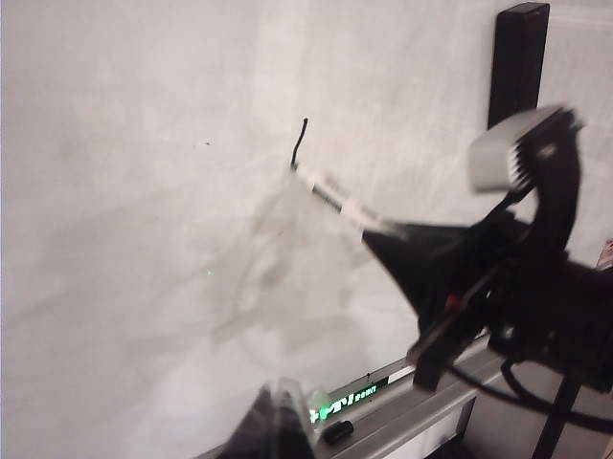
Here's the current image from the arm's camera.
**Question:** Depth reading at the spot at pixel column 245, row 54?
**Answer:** 276 mm

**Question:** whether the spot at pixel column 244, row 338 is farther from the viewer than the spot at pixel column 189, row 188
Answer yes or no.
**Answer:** Yes

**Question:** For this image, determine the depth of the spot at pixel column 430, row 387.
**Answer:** 198 mm

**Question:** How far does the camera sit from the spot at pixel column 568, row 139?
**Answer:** 204 mm

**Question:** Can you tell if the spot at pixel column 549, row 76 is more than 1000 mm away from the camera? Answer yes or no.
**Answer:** No

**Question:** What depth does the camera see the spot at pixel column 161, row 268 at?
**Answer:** 300 mm

